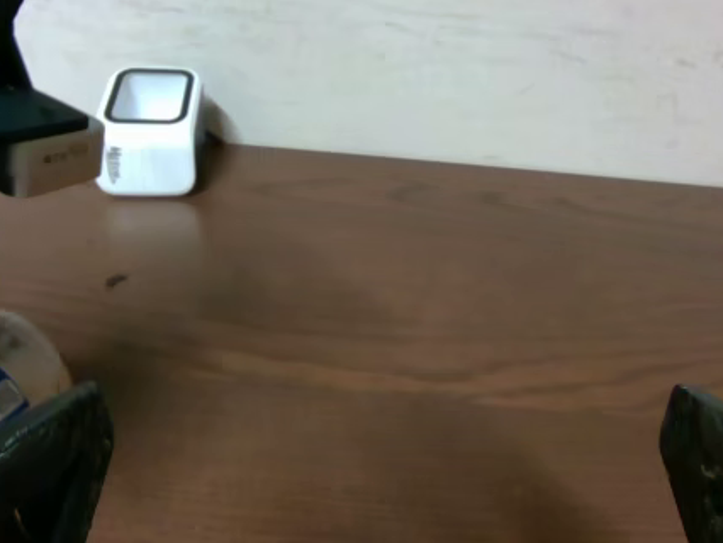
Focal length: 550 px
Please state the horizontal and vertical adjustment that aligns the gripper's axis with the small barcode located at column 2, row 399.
You'd move 16.1 centimetres to the left and 8.9 centimetres down.
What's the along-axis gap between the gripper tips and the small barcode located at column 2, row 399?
Estimated 10.9 centimetres.
